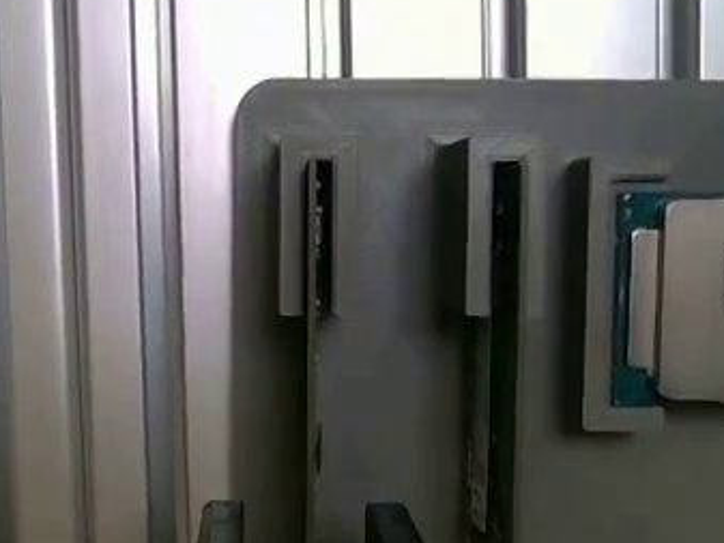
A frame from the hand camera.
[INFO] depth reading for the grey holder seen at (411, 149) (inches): 7.5
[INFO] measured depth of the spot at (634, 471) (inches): 7.8
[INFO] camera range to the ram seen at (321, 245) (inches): 6.7
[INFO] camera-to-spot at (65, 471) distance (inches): 7.5
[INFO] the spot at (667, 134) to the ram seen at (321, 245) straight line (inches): 3.3
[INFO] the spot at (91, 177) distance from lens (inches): 7.4
